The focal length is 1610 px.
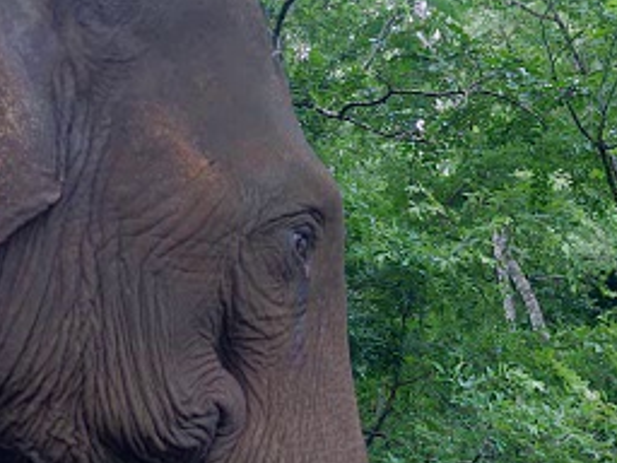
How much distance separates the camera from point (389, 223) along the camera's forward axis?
800 cm

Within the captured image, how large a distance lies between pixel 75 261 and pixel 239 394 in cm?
41

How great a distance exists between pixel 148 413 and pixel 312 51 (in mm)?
5178

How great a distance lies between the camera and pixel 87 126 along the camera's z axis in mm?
2888

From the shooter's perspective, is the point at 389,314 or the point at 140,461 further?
the point at 389,314

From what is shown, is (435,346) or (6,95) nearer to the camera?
(6,95)

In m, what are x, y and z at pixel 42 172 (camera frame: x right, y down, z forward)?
(-0.45, -0.10, 2.67)

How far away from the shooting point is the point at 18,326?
2.81 meters

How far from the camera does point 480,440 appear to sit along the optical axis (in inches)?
312

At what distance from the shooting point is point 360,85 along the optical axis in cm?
770

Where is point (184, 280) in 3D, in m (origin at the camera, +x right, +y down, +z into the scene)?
(-0.23, 0.09, 2.91)

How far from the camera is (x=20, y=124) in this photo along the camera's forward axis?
2.63m

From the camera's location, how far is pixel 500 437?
772 cm

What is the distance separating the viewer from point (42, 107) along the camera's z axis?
8.86 ft

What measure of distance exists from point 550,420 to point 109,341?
4713mm

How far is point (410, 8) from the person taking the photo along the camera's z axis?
825cm

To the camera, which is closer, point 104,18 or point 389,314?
point 104,18

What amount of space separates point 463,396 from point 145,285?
477 cm

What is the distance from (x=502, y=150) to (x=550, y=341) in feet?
3.60

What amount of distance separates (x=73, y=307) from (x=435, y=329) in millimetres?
5421

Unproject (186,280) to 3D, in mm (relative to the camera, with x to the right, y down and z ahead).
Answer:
(-221, 90, 2914)
